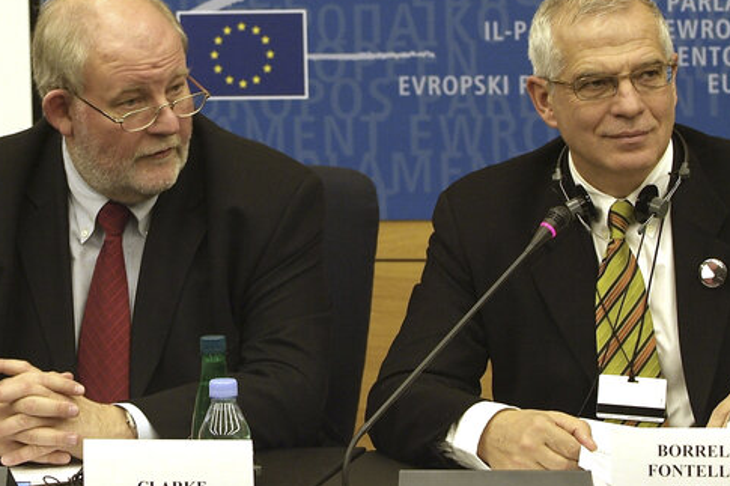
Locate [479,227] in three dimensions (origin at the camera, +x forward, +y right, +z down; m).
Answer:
(5.71, 0.21, -0.03)

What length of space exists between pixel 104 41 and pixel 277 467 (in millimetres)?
1089

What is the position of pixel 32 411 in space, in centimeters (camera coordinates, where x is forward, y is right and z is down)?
(479, -51, 26)

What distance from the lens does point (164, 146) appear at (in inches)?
223

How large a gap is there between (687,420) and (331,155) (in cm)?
278

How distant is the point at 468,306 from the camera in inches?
222

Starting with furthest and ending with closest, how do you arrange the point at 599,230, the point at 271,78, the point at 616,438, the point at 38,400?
the point at 271,78, the point at 599,230, the point at 38,400, the point at 616,438

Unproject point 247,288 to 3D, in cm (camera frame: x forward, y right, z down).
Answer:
(577, -22, 8)

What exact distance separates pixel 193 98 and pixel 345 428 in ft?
2.51

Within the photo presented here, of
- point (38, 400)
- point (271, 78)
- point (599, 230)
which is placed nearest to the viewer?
point (38, 400)

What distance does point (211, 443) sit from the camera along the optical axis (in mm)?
4013

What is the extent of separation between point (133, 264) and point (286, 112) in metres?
2.27

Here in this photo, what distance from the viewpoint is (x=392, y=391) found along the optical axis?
17.4 feet

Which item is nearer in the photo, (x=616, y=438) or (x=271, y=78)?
(x=616, y=438)

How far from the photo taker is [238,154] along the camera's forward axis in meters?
5.98

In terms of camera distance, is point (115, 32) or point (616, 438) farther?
point (115, 32)

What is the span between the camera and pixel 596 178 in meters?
5.67

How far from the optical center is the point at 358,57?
7.94 meters

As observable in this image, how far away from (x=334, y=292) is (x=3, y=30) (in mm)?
2405

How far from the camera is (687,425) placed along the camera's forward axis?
17.7 ft

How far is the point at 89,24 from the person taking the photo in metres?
5.74

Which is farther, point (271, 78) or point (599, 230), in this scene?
point (271, 78)

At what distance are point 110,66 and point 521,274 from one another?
83 cm
